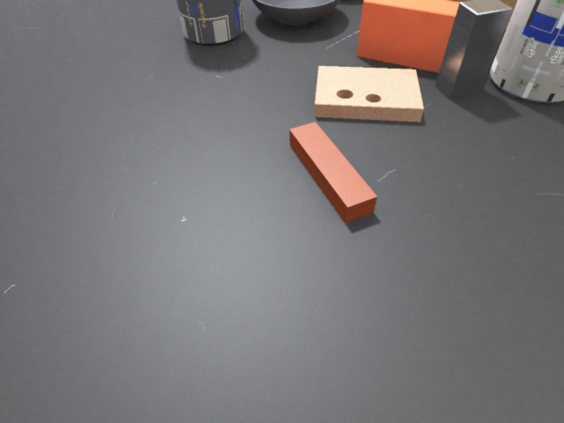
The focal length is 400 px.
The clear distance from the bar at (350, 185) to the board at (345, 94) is 3 cm.
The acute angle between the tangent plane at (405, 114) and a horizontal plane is 90°.
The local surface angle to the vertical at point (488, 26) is 0°.
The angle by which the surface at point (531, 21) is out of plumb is 0°.
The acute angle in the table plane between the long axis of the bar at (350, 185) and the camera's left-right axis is 66°.
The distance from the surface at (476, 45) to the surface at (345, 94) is 11 cm.
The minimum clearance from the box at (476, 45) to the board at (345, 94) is 2 cm.
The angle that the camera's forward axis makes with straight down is 41°.
